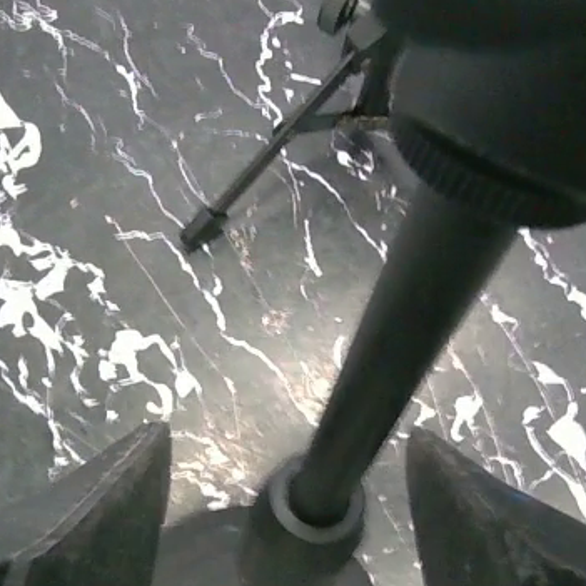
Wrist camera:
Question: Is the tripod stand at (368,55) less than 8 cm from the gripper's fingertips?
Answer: no

